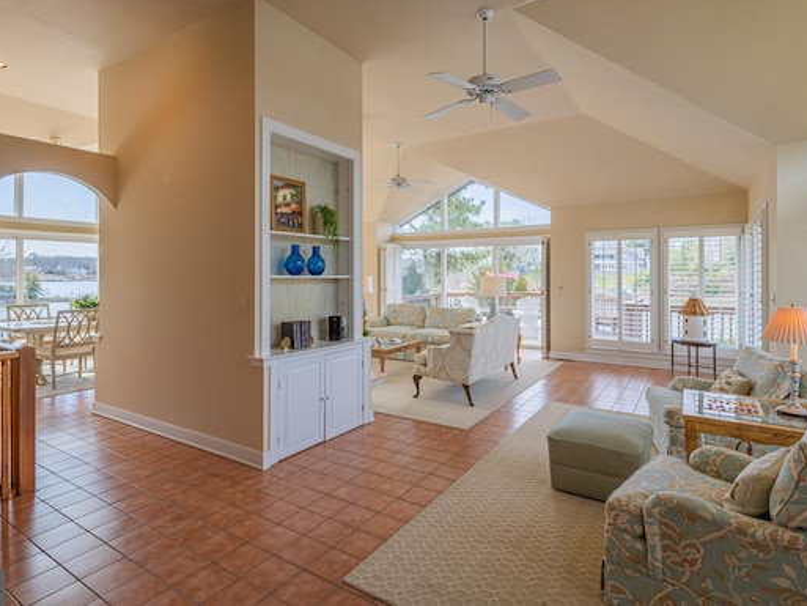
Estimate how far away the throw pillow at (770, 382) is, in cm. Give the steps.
Edges: (778, 360), (778, 399)
Real size ≈ 27.6 cm
Apparent size = 399 - 360 = 39 px
Focal length ≈ 470 px
Distance = focal length * real size / apparent size = 470 * 27.6 / 39 = 332.6 cm
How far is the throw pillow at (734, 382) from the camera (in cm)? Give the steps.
Edges: (714, 381), (752, 387)
Real size ≈ 29.9 cm
Apparent size = sqrt((752 - 714)^2 + (387 - 381)^2) = 38 px
Distance = focal length * real size / apparent size = 470 * 29.9 / 38 = 369.8 cm
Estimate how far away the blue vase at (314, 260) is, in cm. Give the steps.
Edges: (316, 244), (316, 276)
Real size ≈ 29.1 cm
Apparent size = 276 - 244 = 32 px
Distance = focal length * real size / apparent size = 470 * 29.1 / 32 = 427.4 cm
